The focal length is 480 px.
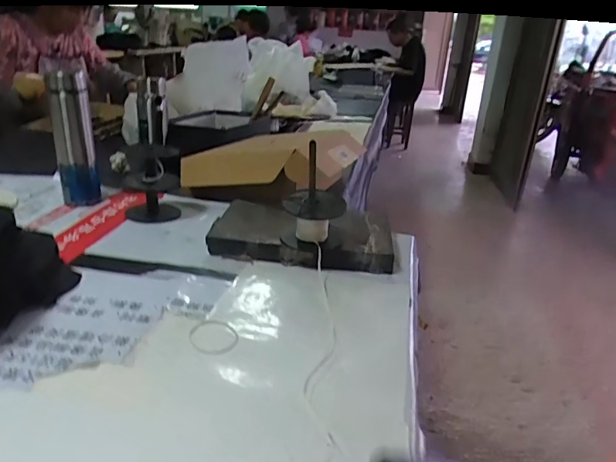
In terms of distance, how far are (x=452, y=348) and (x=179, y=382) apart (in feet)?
5.78

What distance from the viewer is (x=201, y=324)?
0.59 m

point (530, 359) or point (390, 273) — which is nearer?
point (390, 273)

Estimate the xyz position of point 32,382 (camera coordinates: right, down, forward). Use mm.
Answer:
(-268, 147, 471)

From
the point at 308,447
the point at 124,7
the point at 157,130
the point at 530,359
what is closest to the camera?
the point at 308,447

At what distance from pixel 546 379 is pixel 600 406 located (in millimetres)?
202

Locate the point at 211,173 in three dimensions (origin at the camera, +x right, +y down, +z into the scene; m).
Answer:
(-0.213, -0.127, 1.071)

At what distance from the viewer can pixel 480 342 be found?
2109 mm

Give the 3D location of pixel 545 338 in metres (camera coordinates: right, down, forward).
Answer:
(1.058, 0.477, 2.162)

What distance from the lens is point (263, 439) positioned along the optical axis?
0.45 m

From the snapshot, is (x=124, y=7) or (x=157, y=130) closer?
(x=157, y=130)

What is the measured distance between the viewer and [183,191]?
0.99m

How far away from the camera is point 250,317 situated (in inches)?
24.32

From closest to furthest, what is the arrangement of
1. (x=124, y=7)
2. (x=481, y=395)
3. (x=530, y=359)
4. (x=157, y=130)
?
(x=157, y=130)
(x=124, y=7)
(x=481, y=395)
(x=530, y=359)

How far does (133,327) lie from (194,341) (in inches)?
2.93

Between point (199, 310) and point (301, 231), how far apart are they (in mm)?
232

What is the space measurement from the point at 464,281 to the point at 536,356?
0.68 meters

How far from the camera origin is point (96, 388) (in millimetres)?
475

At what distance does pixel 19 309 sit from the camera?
554 millimetres

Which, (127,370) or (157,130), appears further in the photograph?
(157,130)

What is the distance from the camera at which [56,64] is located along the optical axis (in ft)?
5.20

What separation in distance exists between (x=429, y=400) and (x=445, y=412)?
0.262 ft

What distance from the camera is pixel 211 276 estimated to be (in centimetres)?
70.6
